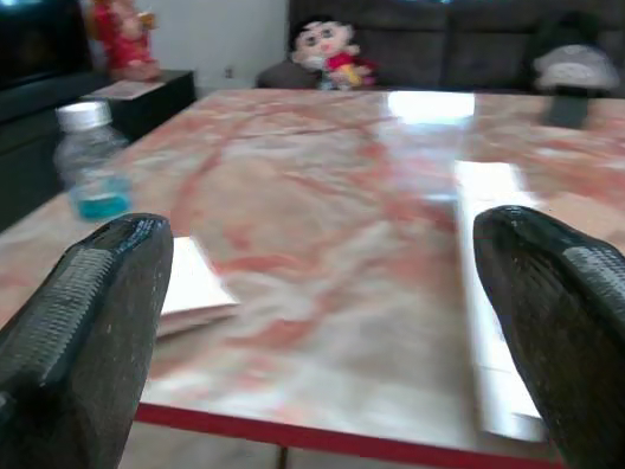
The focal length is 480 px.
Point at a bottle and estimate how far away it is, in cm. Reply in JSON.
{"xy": [88, 156], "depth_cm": 37.6}
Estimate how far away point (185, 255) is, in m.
0.391
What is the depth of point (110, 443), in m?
0.069
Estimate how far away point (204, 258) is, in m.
0.392
